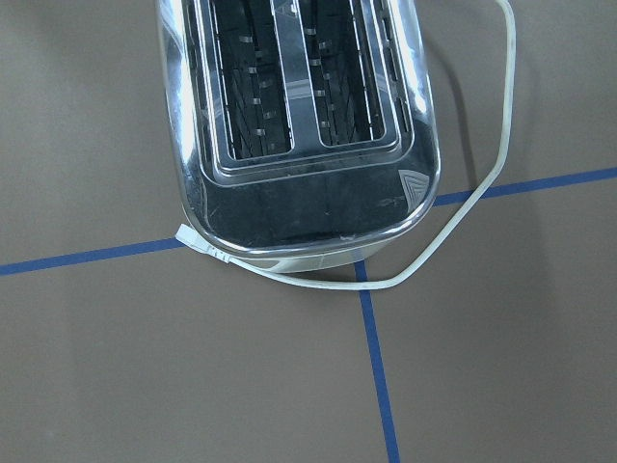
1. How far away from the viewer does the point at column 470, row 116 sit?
0.444 m
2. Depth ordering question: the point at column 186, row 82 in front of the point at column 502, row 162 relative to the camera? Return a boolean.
true
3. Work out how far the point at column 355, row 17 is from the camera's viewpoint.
0.281 m
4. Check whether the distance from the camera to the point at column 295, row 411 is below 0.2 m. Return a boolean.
false
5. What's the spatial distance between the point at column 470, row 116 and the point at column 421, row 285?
0.175 m
